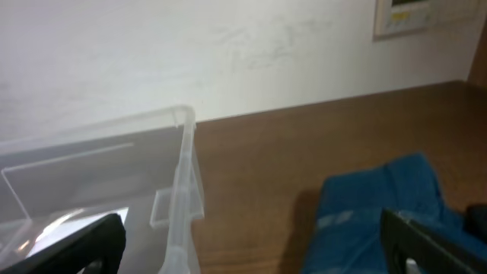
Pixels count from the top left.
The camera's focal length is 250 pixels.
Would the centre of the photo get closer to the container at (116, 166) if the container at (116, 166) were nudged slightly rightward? yes
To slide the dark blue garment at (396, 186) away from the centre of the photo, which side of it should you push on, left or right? left
